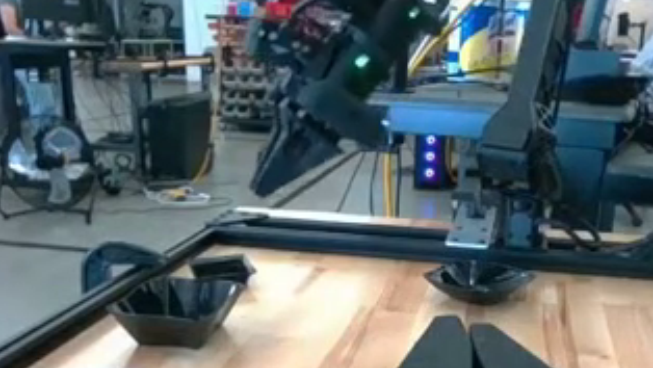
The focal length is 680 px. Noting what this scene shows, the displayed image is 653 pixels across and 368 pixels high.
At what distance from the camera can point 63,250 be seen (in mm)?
2832

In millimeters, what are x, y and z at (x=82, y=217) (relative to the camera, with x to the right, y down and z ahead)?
(-1081, 157, 3177)

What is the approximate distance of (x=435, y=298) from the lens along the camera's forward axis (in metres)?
0.476

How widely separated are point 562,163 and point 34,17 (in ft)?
10.358

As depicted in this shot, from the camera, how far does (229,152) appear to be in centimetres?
402.3

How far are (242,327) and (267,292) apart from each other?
0.052 m

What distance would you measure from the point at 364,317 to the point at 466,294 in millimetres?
76

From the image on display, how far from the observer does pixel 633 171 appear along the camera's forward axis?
0.691 metres

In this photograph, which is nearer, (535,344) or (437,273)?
(535,344)

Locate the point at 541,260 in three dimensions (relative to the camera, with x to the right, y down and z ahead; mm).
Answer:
(177, 63, 532)

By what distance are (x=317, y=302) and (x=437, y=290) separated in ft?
0.294

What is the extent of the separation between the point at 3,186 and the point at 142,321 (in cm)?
350.4

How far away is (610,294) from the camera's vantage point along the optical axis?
18.14 inches

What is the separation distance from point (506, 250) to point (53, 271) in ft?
7.887

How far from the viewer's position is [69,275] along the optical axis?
2610 millimetres

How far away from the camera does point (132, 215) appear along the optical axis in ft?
10.315

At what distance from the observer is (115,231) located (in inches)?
116.56

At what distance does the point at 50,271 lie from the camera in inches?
104.07

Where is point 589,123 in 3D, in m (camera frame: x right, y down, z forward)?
(0.287, -0.066, 0.709)
